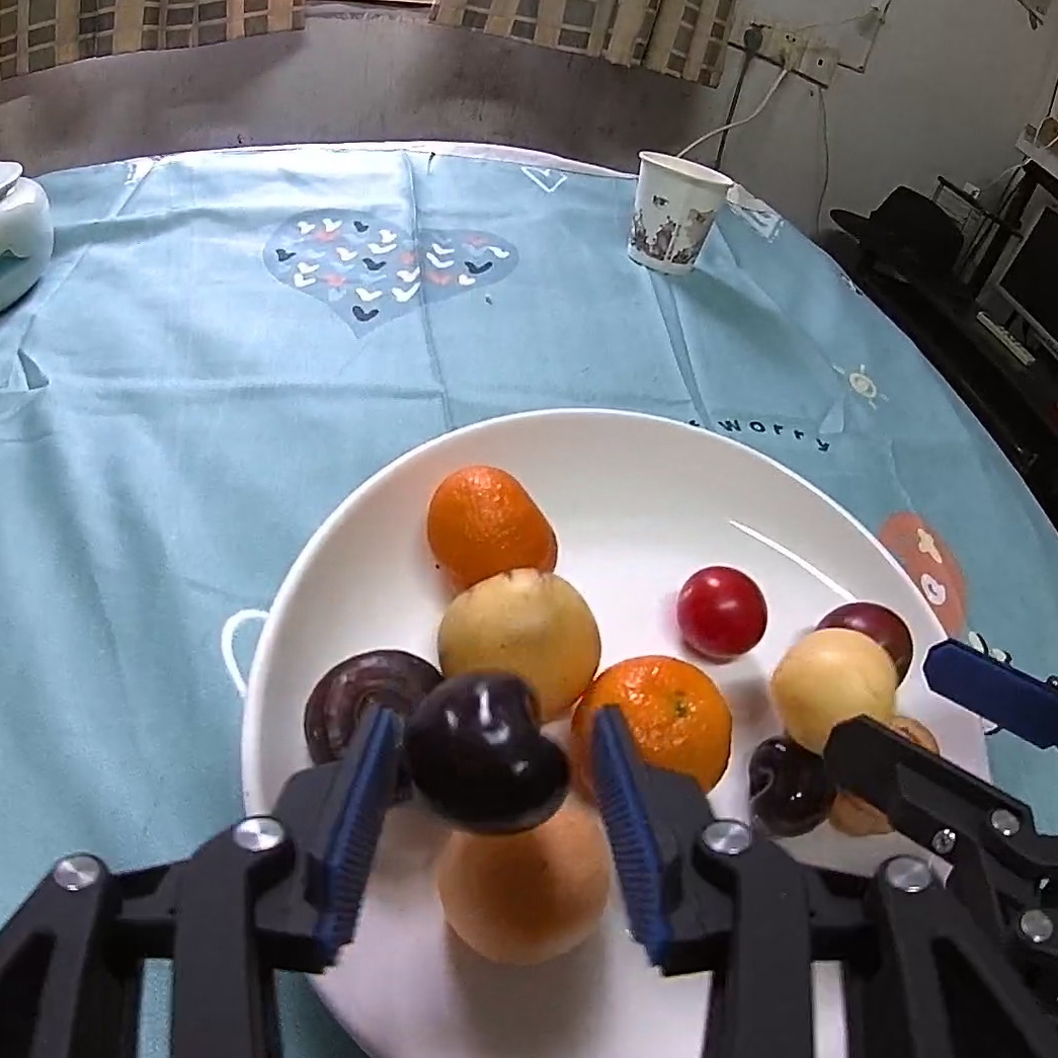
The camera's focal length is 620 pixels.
Let's figure out how wide the dark plum seen at (481, 758) is. Reply in plain English. I'd put it at 2.7 centimeters.
How far away does the dark plum seen at (481, 758) sit from the point where this was shot? Reply in plain English. About 10.9 centimeters from the camera.
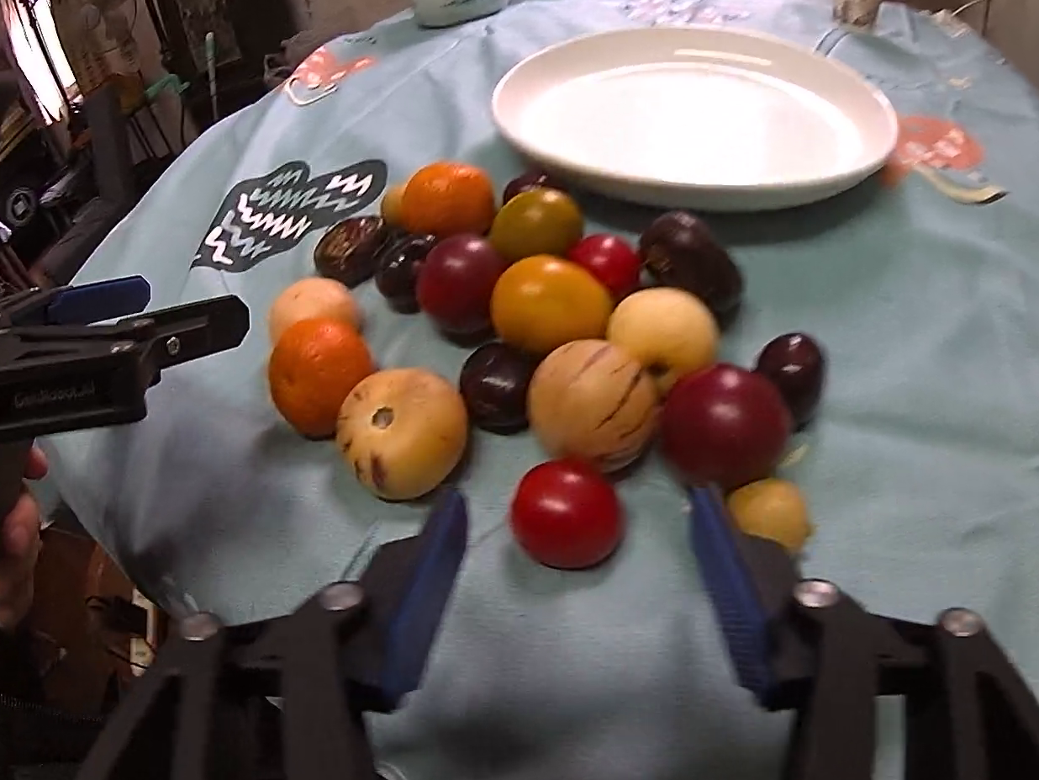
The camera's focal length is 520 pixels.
Let's figure out how wide the small red tomato seen at (566, 511) is. Reply in plain English. I'd put it at 3.3 centimeters.
How far away does the small yellow fruit seen at (769, 511) sit from the point where this was shot? Reply in plain English. About 13.4 centimeters from the camera.
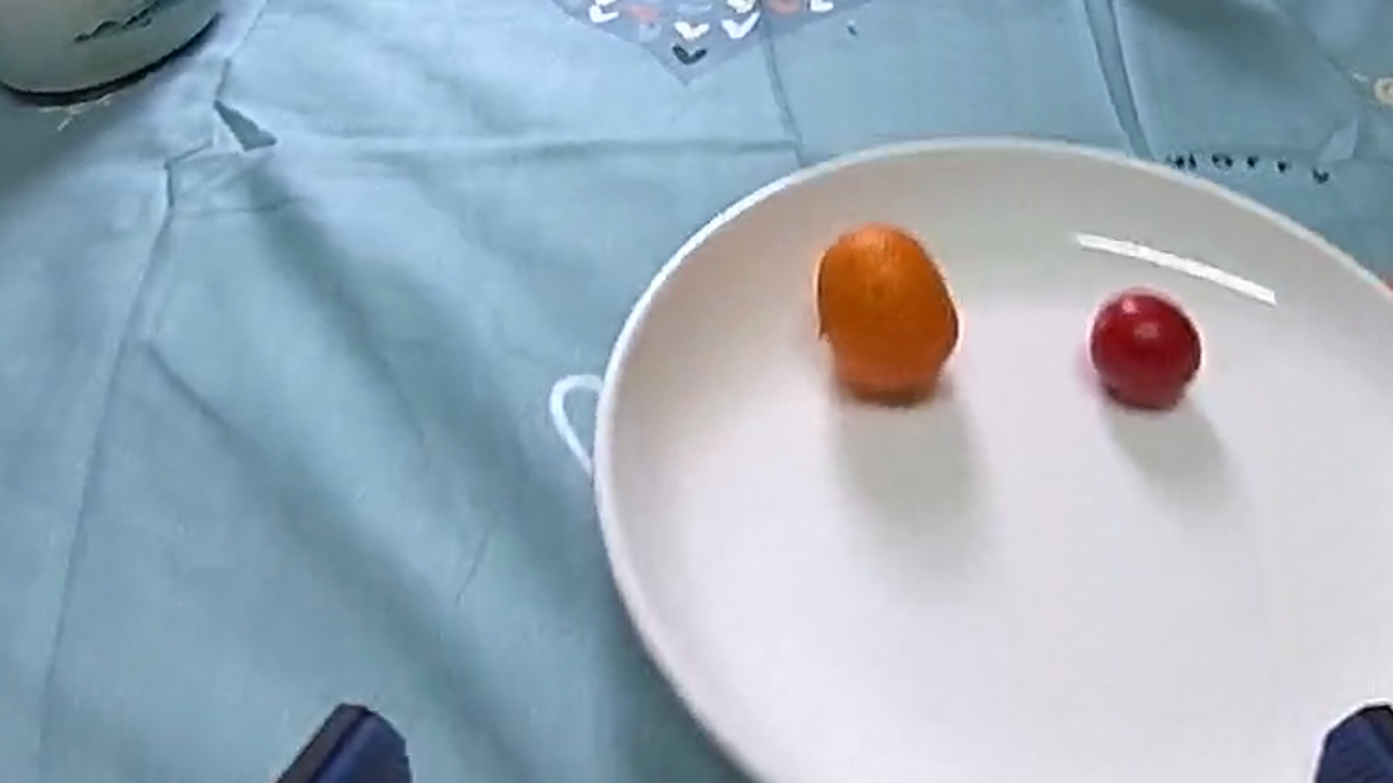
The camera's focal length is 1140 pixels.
Let's figure out how wide the red round fruit seen at (1145, 349) is. Reply in plain English. I'd put it at 3.5 centimeters.
How far away does the white plate seen at (1045, 620) sit from the point where this was shot? Reply in plain English. About 27.8 centimeters from the camera.
